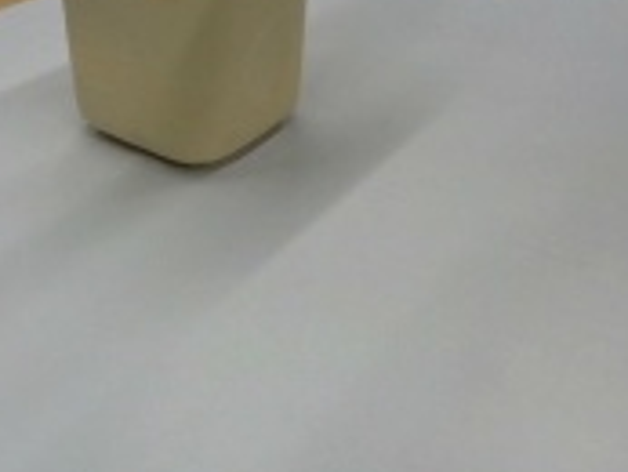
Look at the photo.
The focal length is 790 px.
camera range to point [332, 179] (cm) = 33.2
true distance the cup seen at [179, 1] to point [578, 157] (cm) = 19.1
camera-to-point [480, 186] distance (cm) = 33.4
